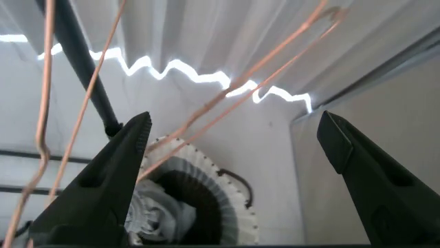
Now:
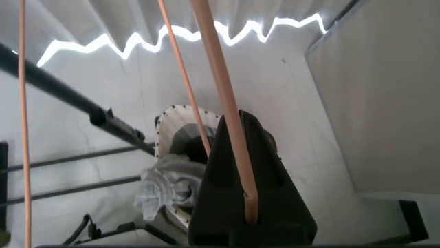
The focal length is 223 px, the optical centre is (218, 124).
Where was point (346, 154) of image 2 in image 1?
[307, 227]
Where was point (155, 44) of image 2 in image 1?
[160, 72]
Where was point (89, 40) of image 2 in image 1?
[100, 49]
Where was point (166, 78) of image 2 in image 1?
[161, 107]
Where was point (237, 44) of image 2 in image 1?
[234, 97]
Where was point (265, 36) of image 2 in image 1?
[260, 98]
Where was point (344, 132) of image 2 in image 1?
[309, 205]
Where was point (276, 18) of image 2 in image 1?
[273, 87]
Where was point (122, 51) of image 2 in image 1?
[128, 68]
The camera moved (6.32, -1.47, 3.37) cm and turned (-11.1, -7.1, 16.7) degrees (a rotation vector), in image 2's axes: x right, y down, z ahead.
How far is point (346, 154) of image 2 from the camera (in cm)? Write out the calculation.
Match in image 1: (307, 227)
Lens distortion: small
Corrected for the turn = (307, 227) rotated by (11.1, 7.1, -16.7) degrees = (355, 150)
Parallax in x = 355 - 346 = 9 px, too small to triangulate
Depth ~ 114.0 cm
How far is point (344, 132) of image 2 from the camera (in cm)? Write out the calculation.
Match in image 1: (309, 205)
Lens distortion: small
Corrected for the turn = (309, 205) rotated by (11.1, 7.1, -16.7) degrees = (353, 129)
Parallax in x = 353 - 344 = 9 px, too small to triangulate
Depth ~ 113.0 cm
